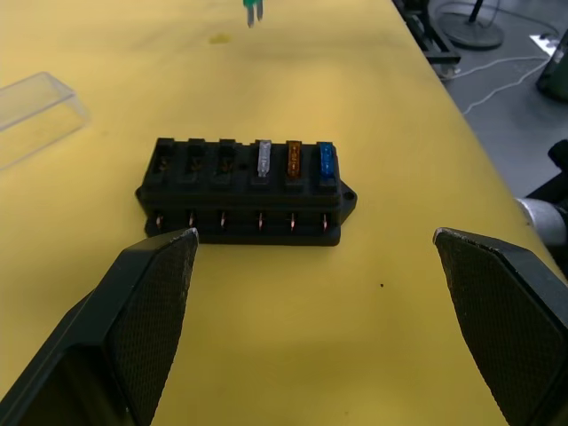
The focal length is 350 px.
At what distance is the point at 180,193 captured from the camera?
0.15m

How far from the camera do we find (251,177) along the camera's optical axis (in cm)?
15.4

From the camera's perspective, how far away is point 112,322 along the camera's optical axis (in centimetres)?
5.7

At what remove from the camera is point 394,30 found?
319 mm

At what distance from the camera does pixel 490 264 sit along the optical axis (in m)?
0.08

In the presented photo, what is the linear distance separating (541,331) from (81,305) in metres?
0.08

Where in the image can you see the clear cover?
[35,108]

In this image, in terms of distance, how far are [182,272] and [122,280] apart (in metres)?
0.03

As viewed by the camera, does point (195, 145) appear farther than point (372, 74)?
No

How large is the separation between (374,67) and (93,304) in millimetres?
272

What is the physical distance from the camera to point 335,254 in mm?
167

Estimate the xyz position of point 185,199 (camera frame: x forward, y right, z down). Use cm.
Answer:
(15.1, -4.2, -0.5)

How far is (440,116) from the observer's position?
23.9 cm

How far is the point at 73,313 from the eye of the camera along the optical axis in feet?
0.20

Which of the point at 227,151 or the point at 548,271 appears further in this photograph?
the point at 227,151

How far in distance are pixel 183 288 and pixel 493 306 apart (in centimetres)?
7.4

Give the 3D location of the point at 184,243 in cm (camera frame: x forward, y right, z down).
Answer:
(9.3, -2.6, 0.8)

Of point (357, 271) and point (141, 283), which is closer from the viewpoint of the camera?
point (141, 283)
